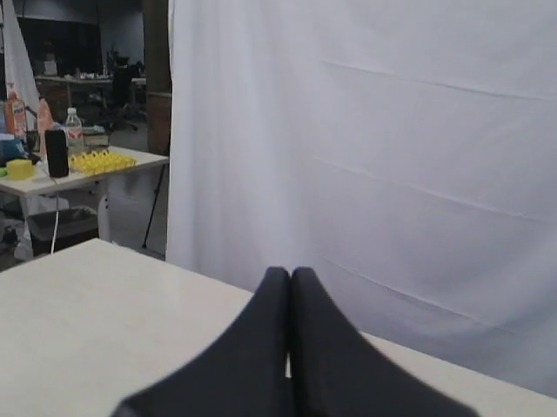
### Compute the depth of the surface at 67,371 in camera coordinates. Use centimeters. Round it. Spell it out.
Sixty-six centimetres.

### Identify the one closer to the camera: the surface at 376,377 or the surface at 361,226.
The surface at 376,377.

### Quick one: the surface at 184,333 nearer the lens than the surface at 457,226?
Yes.

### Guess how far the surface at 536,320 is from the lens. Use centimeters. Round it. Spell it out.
Ninety-seven centimetres.

